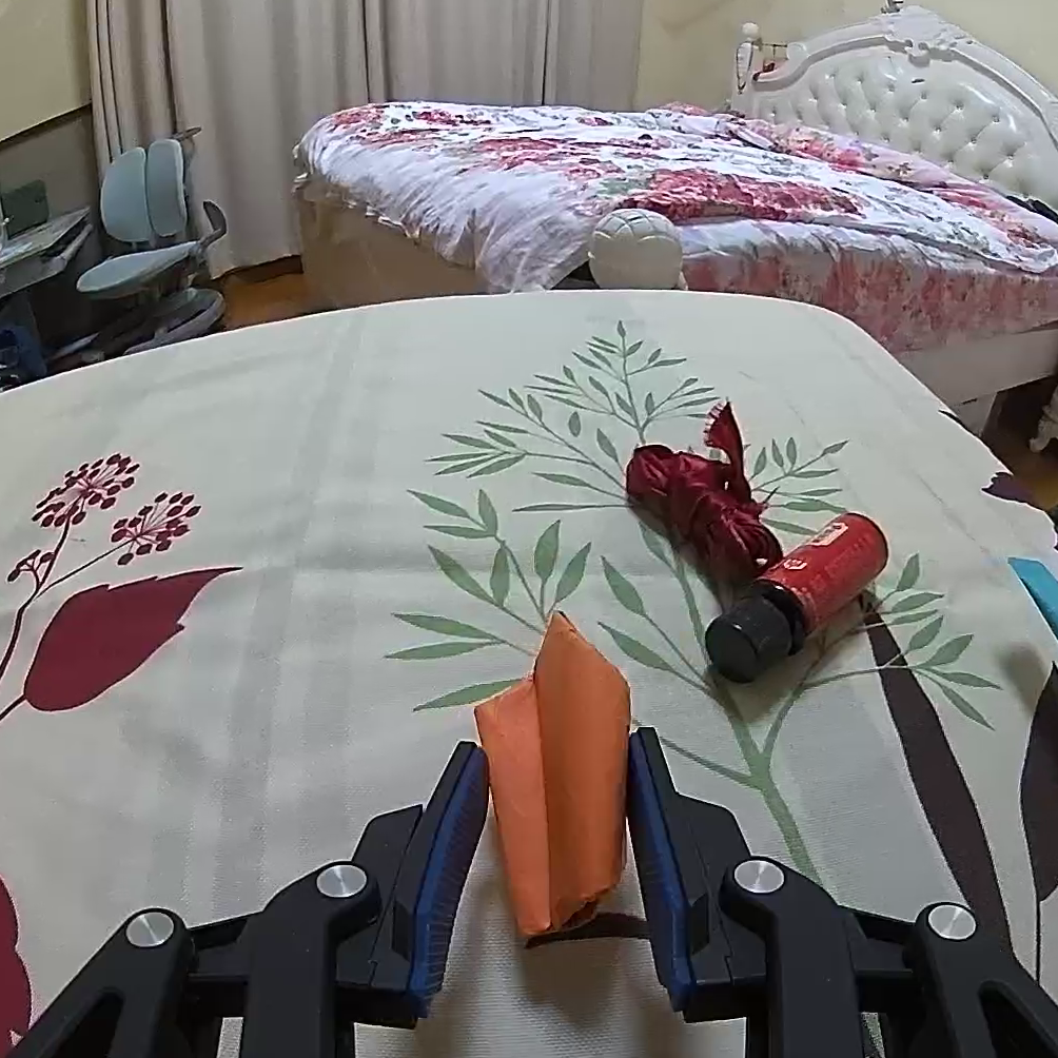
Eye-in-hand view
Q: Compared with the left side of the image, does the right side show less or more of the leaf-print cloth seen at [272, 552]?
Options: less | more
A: less
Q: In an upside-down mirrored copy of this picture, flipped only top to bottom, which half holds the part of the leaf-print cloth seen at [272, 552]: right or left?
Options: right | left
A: left
